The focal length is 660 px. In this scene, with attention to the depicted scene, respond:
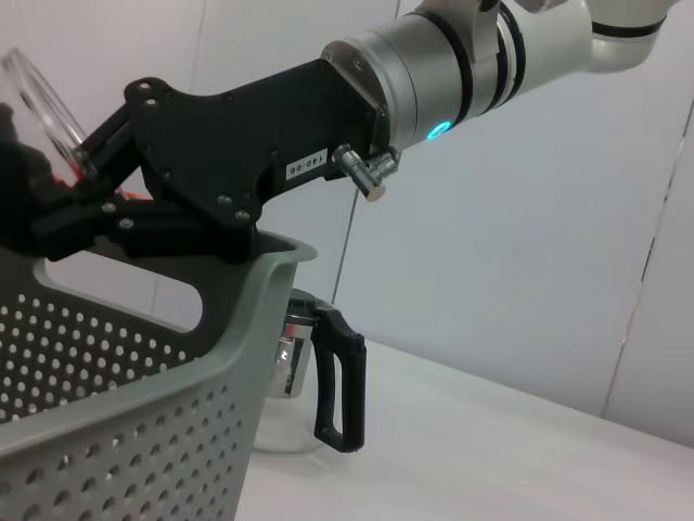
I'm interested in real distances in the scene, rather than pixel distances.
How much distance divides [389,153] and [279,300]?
0.098 meters

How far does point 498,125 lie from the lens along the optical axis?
85.0 cm

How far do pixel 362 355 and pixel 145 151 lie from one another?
273mm

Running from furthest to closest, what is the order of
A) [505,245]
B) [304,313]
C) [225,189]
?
[505,245], [304,313], [225,189]

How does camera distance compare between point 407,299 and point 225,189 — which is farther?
point 407,299

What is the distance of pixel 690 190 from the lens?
78.4cm

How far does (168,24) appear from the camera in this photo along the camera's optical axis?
2.965ft

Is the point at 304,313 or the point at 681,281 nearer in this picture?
the point at 304,313

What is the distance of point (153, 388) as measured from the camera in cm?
19.7

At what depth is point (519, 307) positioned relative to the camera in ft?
2.830

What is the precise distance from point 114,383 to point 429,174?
0.608 meters

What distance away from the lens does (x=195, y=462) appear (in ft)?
0.799

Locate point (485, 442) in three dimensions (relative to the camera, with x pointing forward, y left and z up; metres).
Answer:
(0.642, -0.140, -0.172)

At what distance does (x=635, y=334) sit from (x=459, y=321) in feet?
0.707

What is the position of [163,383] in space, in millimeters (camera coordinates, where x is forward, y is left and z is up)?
(202, 54, -36)

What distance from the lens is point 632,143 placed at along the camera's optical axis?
2.621 feet

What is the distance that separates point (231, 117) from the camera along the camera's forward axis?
288mm

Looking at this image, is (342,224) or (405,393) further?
(342,224)

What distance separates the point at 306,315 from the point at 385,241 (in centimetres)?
42.3

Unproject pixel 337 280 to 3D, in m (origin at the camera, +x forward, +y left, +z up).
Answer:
(0.945, 0.003, -0.023)

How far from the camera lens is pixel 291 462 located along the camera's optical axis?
1.682 ft

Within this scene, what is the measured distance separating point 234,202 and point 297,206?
675 millimetres

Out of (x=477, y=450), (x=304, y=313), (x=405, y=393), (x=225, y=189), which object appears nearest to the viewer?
(x=225, y=189)
